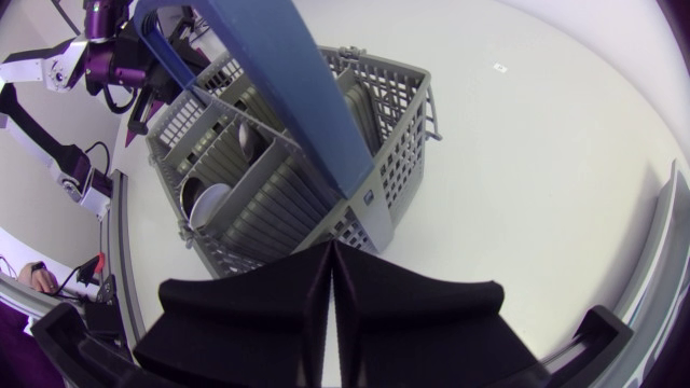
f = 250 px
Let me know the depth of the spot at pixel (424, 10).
about 36.7 cm
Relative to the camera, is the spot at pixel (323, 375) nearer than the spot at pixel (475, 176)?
yes
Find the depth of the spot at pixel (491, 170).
about 19.8 cm
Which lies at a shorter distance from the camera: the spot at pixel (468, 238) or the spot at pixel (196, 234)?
the spot at pixel (196, 234)
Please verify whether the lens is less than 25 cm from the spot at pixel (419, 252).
yes
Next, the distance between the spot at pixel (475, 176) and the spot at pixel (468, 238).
about 6.0 cm
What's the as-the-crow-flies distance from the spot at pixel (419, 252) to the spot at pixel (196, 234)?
about 16.4 cm
